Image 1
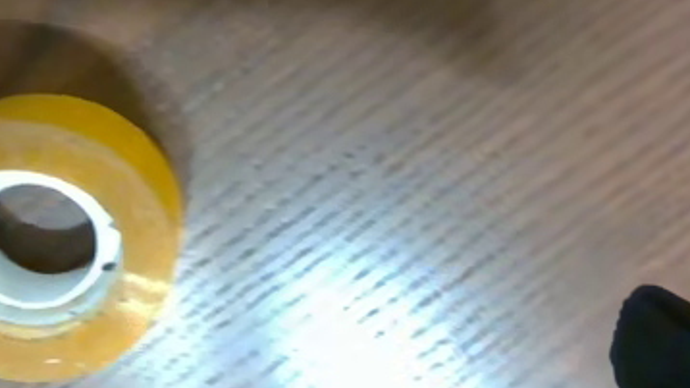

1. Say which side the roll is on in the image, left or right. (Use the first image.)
Left.
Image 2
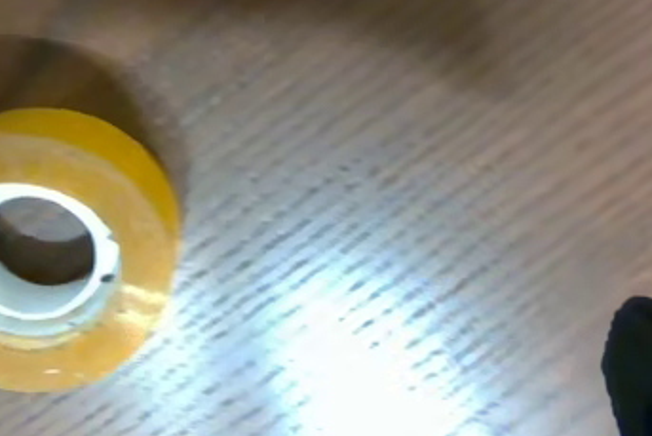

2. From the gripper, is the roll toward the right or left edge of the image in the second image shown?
Left.
